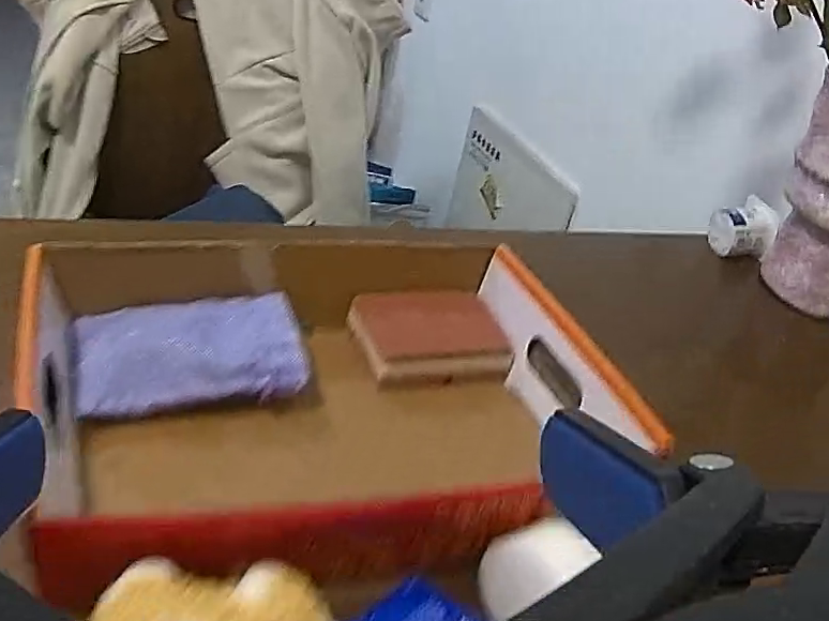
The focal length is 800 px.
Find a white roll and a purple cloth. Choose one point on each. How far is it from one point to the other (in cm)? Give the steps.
White roll: pixel (522, 566), depth ~ 33.6 cm
Purple cloth: pixel (152, 359), depth ~ 45.7 cm
Offset in the image plane ~ 20.4 cm
Depth offset = 45.7 - 33.6 = 12.1 cm
Distance = sqrt(offset in the image plane**2 + depth offset**2) = sqrt(20.4**2 + 12.1**2) = 23.7 cm
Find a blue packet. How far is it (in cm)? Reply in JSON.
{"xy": [415, 610], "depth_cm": 33.4}
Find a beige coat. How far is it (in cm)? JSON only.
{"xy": [301, 16], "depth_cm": 113.4}
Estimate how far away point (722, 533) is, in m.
0.078
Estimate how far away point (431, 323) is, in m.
0.538
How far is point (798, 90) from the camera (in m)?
0.821
